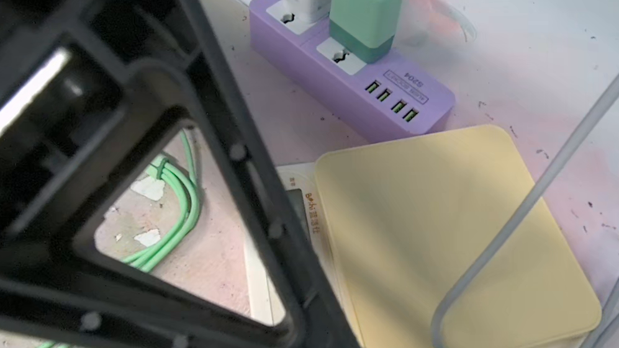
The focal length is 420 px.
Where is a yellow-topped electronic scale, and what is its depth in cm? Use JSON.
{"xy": [441, 247], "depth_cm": 21.9}
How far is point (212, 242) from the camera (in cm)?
25.2
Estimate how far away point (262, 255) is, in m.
0.08
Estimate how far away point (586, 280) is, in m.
0.22
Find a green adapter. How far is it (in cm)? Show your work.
Position in the image: (366, 10)
Opposite edges: (330, 6), (399, 17)
Span in pixels = sqrt((399 - 330)^2 + (17 - 6)^2) = 70 px
True span ≈ 4.6 cm
Distance from the camera = focal length * true span / span in pixels = 420 * 4.6 / 70 = 27.6 cm
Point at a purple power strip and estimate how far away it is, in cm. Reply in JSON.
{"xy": [357, 85], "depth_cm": 28.4}
